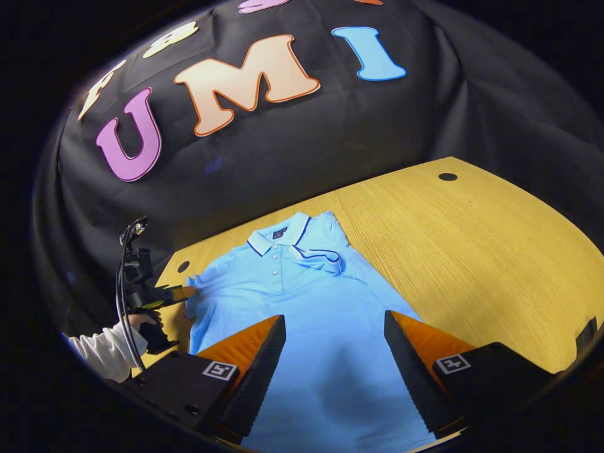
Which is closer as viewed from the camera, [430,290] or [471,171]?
[430,290]

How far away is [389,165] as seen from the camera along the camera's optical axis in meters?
0.558

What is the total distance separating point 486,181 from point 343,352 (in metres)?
0.563

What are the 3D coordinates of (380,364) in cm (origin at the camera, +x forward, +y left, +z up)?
(17.0, -8.5, -18.5)

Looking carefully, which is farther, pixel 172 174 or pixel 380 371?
pixel 172 174

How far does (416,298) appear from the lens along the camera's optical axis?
224mm

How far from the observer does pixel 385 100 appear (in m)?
0.441

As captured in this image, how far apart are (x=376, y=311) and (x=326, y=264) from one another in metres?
0.122

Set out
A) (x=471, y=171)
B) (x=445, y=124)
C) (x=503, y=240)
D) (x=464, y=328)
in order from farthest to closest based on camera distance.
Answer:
(x=445, y=124), (x=471, y=171), (x=503, y=240), (x=464, y=328)

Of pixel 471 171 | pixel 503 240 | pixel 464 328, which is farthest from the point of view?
pixel 471 171

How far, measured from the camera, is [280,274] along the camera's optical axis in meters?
0.364

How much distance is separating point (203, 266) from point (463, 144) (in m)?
1.000

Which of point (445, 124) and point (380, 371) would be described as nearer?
point (380, 371)

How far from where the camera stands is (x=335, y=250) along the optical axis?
359 mm

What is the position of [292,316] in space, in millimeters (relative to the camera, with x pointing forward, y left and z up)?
(278, 19, -154)

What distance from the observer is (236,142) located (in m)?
0.480

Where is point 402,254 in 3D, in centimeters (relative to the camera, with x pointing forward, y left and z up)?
(29.8, -16.4, -5.2)

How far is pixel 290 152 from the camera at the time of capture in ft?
1.689

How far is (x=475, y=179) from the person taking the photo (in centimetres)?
37.9

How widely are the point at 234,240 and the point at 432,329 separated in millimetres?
535

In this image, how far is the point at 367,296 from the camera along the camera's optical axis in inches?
10.27

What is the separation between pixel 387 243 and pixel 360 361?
0.750 ft

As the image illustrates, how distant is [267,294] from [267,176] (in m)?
0.366
